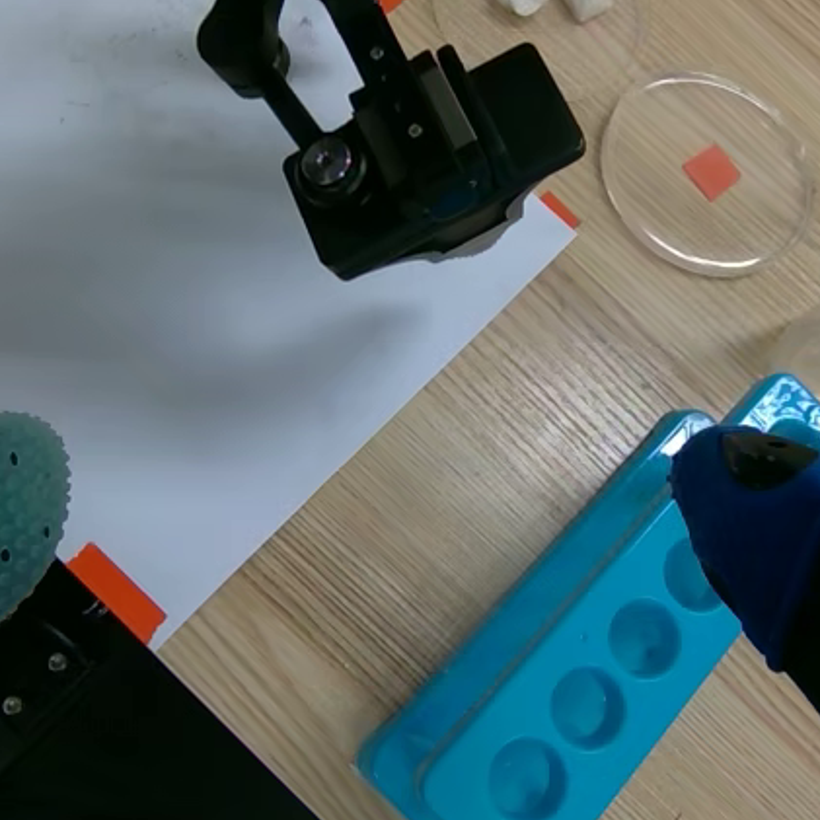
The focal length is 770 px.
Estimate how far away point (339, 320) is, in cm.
27.0
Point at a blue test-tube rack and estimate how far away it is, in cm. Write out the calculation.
Position in the image: (591, 698)
Edges: (516, 583), (668, 722)
Size in the image = sqrt((668 - 516)^2 + (722 - 583)^2) = 206 px
True size: about 6.1 cm
Depth = focal length * true size / size in the image = 770 * 6.1 / 206 = 22.8 cm
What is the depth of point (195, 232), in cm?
26.8
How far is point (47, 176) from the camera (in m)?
0.264
